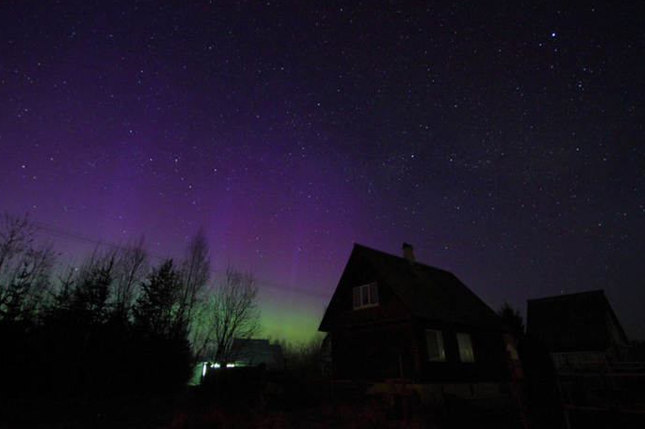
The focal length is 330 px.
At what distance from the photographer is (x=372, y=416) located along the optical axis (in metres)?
13.9

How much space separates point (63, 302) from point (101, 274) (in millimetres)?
2926

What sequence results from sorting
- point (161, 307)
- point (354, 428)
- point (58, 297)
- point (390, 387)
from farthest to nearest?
point (161, 307) > point (58, 297) > point (390, 387) > point (354, 428)

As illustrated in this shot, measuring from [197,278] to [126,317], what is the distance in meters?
7.78

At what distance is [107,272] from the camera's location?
81.2 feet

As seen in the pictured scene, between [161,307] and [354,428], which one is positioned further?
[161,307]

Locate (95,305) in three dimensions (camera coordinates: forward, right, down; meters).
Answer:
(23.45, -16.65, 6.70)

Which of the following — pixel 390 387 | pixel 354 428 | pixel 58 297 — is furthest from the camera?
pixel 58 297

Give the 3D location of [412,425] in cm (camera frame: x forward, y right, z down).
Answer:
(1285, 350, 829)

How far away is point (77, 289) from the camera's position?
23.0m

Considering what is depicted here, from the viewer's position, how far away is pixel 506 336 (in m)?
24.9

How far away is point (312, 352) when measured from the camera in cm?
7668

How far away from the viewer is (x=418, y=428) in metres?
12.3

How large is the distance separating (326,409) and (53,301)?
20.8 metres

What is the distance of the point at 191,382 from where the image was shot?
36.8 metres

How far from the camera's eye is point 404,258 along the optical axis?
26990mm

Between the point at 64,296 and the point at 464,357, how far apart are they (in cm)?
2725

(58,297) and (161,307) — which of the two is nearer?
(58,297)

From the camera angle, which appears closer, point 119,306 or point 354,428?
point 354,428

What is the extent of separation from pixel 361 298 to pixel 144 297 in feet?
62.4

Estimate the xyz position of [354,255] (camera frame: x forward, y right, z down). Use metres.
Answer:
(23.96, 2.32, 3.00)

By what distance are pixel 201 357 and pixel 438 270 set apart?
25.3m

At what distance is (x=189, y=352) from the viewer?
1132 inches
